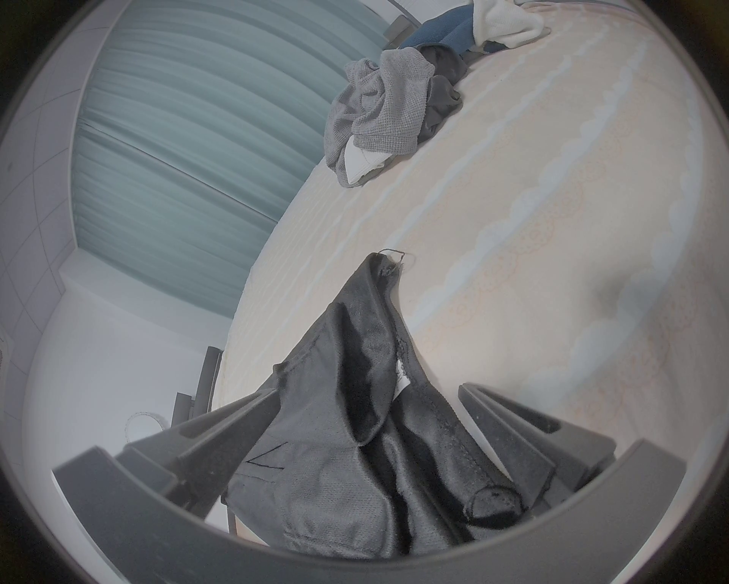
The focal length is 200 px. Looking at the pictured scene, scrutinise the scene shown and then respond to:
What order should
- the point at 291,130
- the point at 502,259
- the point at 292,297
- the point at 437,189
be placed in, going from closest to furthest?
the point at 502,259
the point at 437,189
the point at 292,297
the point at 291,130

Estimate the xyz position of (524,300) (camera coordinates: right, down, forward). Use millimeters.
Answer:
(75, 4, 77)

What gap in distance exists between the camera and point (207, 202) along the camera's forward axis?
1.286 metres

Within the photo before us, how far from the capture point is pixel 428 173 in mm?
169

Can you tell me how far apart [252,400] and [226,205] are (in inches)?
73.04

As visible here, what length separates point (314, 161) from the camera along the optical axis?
49.73 inches

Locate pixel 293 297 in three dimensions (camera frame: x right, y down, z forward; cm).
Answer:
(-12.1, 0.9, 32.3)

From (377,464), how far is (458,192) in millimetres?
190

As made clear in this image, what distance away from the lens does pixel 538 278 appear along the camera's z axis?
0.074 meters

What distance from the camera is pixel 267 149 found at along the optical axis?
44.43 inches

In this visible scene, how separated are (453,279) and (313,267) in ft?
0.764

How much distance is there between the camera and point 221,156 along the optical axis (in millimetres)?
1069

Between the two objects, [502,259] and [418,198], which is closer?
[502,259]

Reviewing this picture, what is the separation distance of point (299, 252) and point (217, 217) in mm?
1611

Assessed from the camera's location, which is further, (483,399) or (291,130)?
(291,130)

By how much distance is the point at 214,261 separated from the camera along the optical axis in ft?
5.587

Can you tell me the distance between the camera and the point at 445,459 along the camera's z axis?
7.1 centimetres

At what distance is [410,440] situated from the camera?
8.8cm

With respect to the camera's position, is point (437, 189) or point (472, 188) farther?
point (437, 189)

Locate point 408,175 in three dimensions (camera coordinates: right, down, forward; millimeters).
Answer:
(48, -129, 196)

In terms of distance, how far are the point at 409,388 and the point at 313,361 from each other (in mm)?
106

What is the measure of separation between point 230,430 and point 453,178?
0.679 ft

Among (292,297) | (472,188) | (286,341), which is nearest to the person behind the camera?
(472,188)
